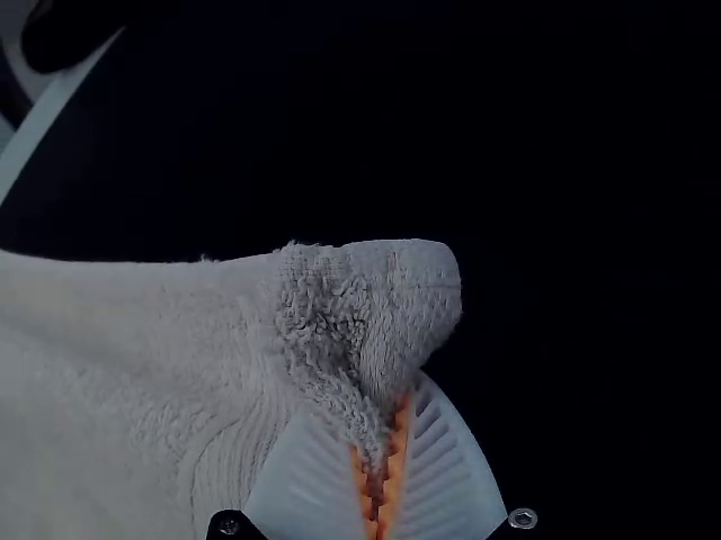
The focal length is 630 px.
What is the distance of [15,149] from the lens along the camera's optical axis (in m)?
0.74

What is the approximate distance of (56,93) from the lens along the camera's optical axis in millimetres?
781

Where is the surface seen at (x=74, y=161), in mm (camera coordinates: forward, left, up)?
(539, 289, 118)

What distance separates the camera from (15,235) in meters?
0.53

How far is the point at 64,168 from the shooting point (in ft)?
1.79

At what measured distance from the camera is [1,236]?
0.55m

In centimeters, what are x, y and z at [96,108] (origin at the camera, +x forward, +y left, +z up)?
(59.2, 29.5, 18.8)

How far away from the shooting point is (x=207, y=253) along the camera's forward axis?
35.9cm

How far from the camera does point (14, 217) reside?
558mm

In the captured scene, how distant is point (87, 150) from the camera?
53.9 cm

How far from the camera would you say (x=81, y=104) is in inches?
24.79

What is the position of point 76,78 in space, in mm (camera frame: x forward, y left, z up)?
(772, 429, 299)
